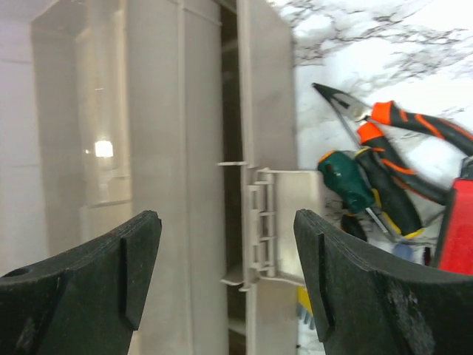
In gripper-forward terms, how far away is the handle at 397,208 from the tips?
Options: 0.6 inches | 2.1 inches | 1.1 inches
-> 2.1 inches
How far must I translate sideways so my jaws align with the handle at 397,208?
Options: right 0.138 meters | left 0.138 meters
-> right 0.138 meters
